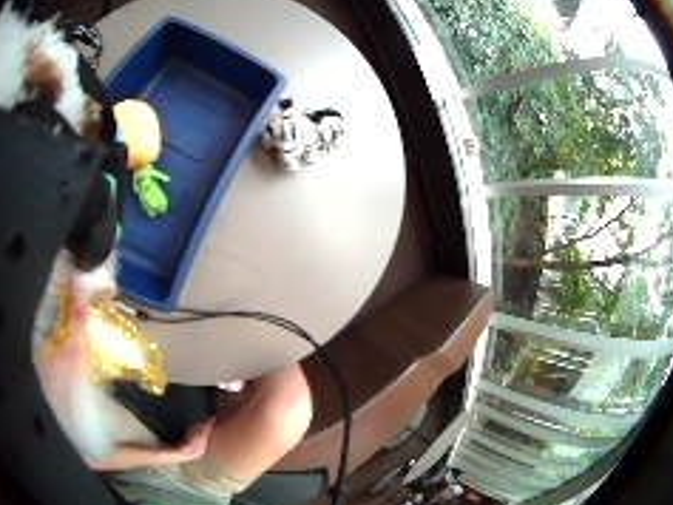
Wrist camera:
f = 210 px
the point at (x=265, y=236) depth from viewpoint - 37.1 cm
the point at (x=461, y=339) depth estimate - 84.3 cm
dist the point at (x=217, y=126) to the point at (x=237, y=197) - 13.2 cm
the point at (x=237, y=197) camera range - 33.5 cm
farther from lens, the point at (x=469, y=129) or the point at (x=217, y=126) - the point at (x=469, y=129)
the point at (x=265, y=236) / the point at (x=469, y=129) distance - 127.8 cm
